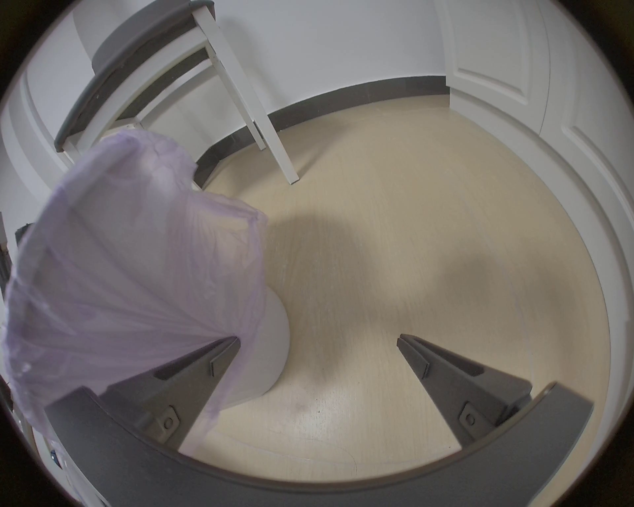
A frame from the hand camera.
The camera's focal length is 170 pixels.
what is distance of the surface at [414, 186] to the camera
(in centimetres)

27.2

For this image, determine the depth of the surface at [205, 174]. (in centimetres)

67.1

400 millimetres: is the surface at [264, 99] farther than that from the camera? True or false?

true

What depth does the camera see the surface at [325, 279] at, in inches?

9.5

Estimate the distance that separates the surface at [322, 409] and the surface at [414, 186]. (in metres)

0.364

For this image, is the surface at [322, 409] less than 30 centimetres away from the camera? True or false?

true

